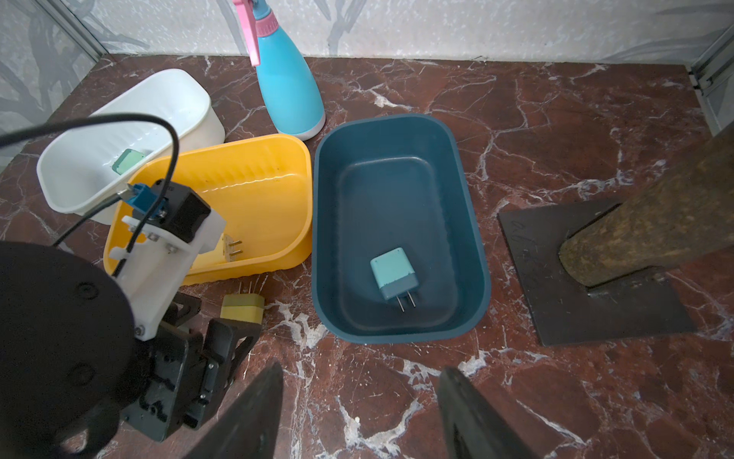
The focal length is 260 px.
Operator: If the gripper is at the image centre, which way, left or right, must it move in the image to reach the yellow bin seen at <250, 177>?
Robot: Left.
Operator: If the yellow bin seen at <250, 177> were slid straight up to the top edge of the photo, would it still be in the left half?
Robot: Yes.
